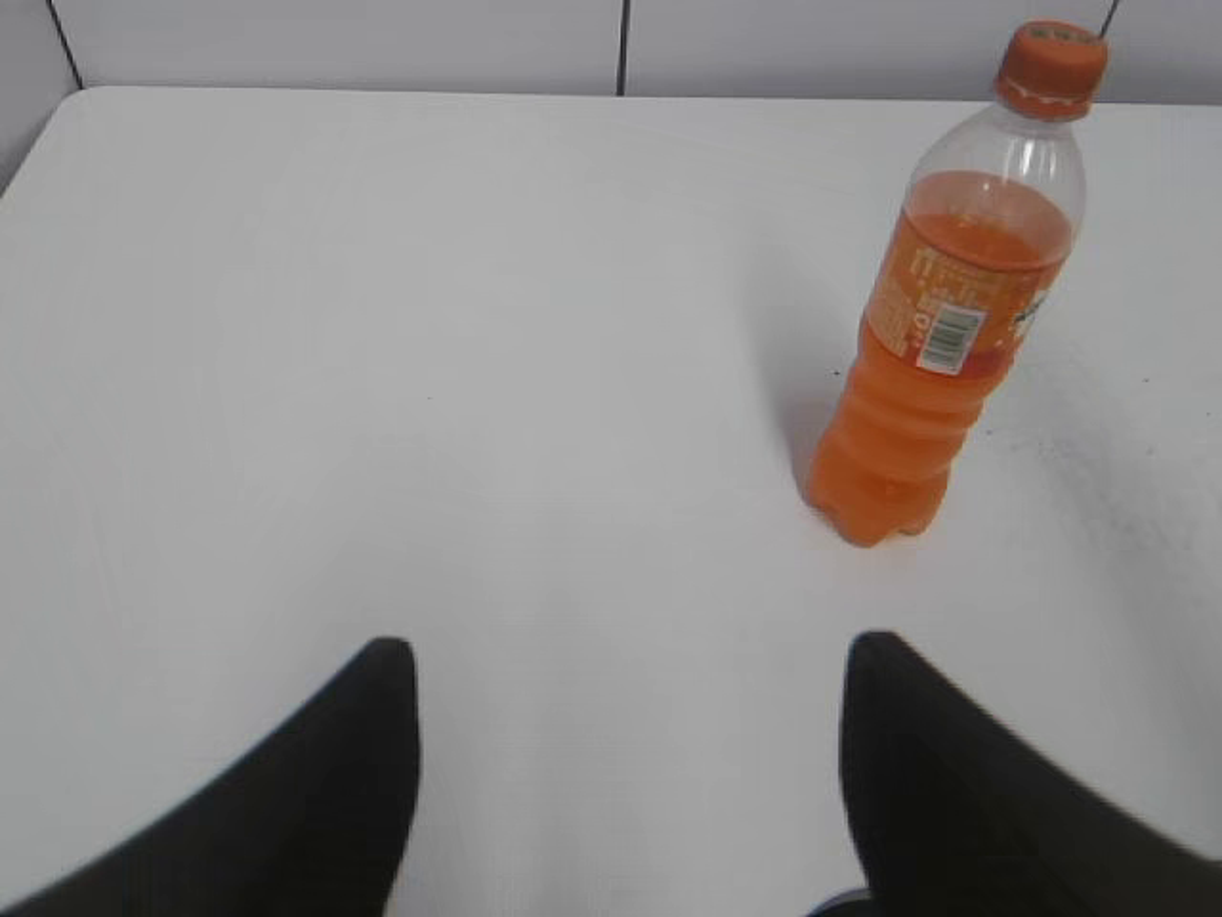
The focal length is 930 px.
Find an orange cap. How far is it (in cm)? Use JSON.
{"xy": [1054, 62], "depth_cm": 26.7}
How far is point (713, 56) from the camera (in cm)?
62.8
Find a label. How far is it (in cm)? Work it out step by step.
Location: (951, 316)
Opposite edges: (877, 281), (1028, 329)
Apparent size = √((1028 − 877)² + (329 − 281)²) = 158 px
True size ≈ 5.1 cm
Depth = focal length × true size / apparent size = 930 × 5.1 / 158 = 30.0 cm
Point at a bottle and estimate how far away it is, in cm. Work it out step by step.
Location: (986, 228)
Opposite edges: (884, 256), (1035, 309)
Apparent size = √((1035 − 884)² + (309 − 256)²) = 160 px
True size ≈ 5.1 cm
Depth = focal length × true size / apparent size = 930 × 5.1 / 160 = 29.6 cm
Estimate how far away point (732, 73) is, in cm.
63.8
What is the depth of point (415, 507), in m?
0.383
